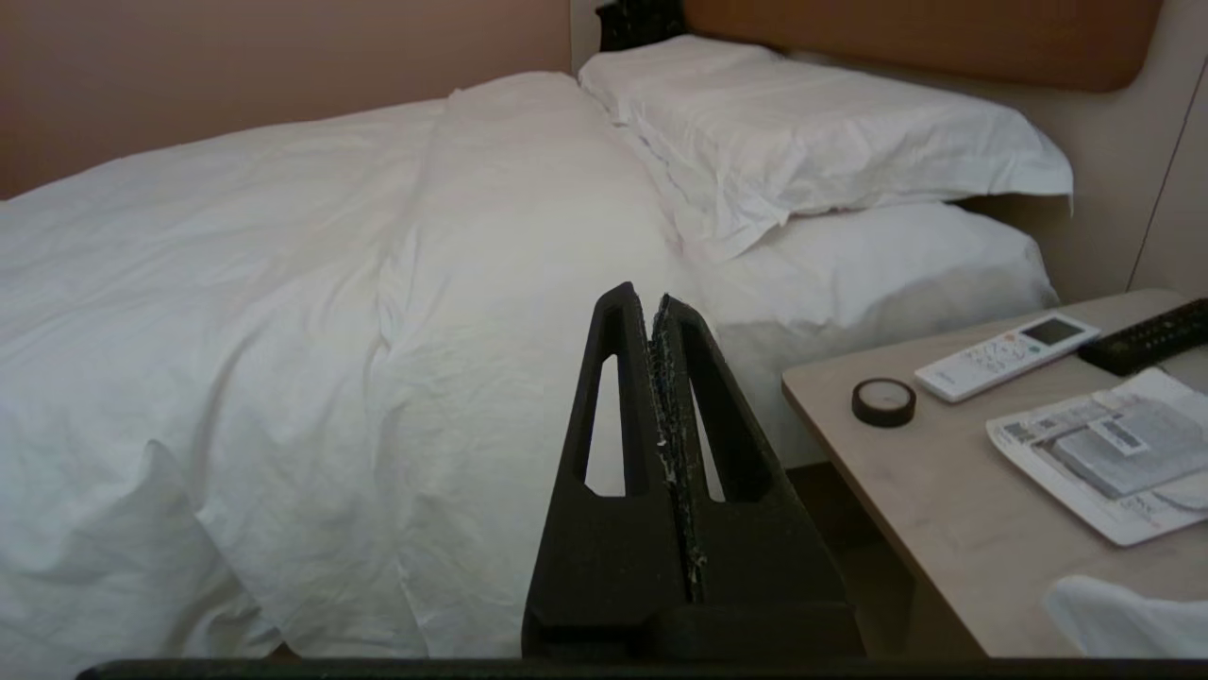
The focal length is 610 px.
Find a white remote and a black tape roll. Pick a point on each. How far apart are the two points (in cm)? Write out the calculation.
White remote: pixel (1006, 355), depth: about 60.0 cm
Black tape roll: pixel (882, 401), depth: about 57.8 cm
Difference in the image plane: about 13.9 cm
Depth difference = 60.0 - 57.8 = 2.2 cm
Distance = sqrt(difference in the image plane^2 + depth difference^2) = sqrt(13.9^2 + 2.2^2) = 14.1 cm
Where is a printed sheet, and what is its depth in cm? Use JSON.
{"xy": [1096, 454], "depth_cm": 47.3}
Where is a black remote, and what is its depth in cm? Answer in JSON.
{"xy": [1146, 336], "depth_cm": 59.9}
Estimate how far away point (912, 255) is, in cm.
70.9
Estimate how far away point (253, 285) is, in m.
0.804
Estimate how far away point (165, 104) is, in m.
2.524
